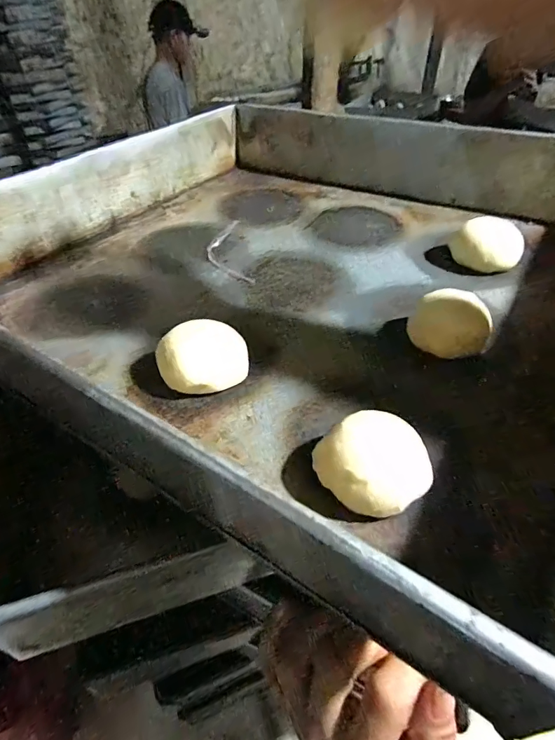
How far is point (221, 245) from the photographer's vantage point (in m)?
0.386

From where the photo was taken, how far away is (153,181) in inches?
16.84

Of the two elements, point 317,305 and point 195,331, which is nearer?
point 195,331

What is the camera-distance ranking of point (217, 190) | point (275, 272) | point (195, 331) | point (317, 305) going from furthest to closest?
1. point (217, 190)
2. point (275, 272)
3. point (317, 305)
4. point (195, 331)

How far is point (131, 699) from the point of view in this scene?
51.5 cm

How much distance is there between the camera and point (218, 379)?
24.7cm

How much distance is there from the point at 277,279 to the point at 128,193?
192 millimetres

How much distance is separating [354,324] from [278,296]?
63mm

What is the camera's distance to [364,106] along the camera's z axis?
0.425 metres

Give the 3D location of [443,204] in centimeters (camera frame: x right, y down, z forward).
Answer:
(16.7, -16.8, 43.2)

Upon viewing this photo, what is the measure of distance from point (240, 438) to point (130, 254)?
233 mm

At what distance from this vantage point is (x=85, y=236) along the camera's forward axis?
38.7 cm

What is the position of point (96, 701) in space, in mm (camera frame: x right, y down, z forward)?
(-221, 401, 511)

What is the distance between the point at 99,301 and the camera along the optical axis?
31.8 centimetres

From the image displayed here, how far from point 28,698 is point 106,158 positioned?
623mm

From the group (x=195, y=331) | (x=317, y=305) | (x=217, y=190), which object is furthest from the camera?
(x=217, y=190)

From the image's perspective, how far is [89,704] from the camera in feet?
1.673

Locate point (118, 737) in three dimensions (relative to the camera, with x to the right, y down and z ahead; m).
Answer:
(-0.188, 0.431, 0.497)

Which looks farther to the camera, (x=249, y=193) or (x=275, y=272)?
(x=249, y=193)

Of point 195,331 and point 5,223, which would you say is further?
point 5,223

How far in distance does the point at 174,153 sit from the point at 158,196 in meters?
0.049

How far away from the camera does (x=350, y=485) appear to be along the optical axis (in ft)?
0.600

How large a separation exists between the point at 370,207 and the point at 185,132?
21.5 cm
